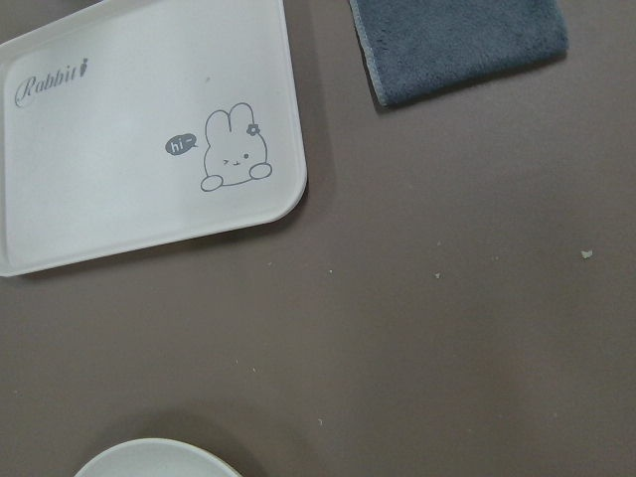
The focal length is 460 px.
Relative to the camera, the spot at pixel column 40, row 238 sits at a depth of 15.8 in.
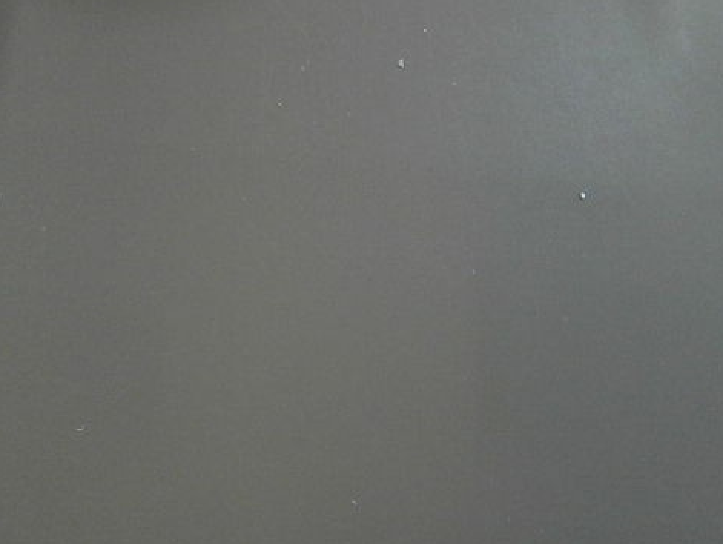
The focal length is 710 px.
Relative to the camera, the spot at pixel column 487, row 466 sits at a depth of 12.2 in.
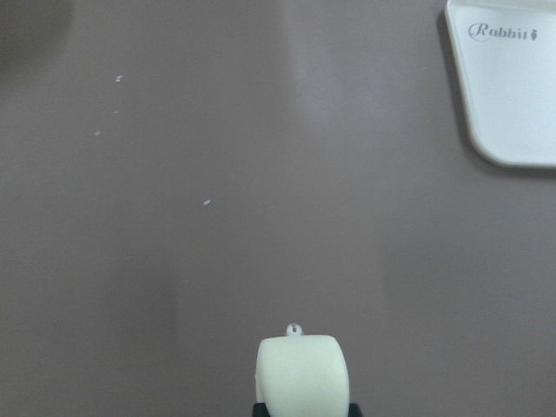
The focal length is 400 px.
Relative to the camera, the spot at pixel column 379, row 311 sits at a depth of 12.4 in.
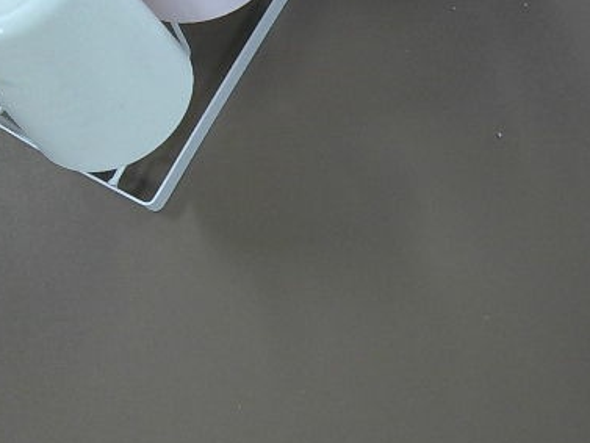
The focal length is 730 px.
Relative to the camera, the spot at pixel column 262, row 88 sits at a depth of 15.9 in.
